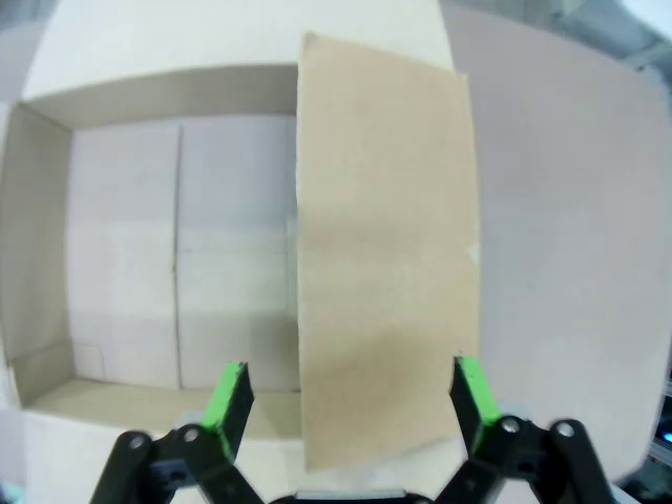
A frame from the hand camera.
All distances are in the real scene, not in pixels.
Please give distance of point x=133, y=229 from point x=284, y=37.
8.2in
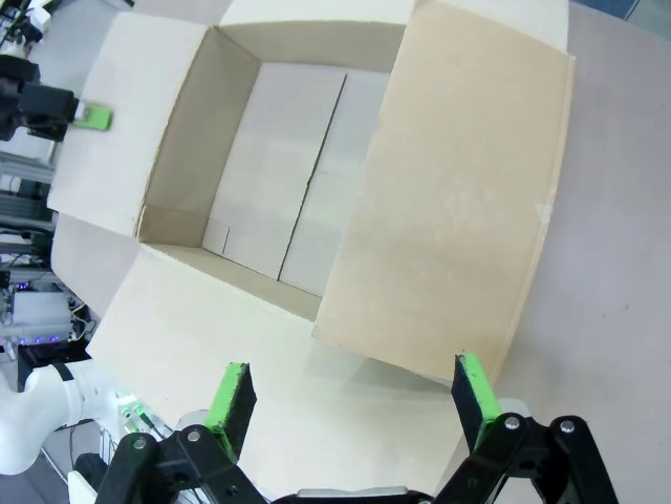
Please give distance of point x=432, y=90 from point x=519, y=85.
2.4in
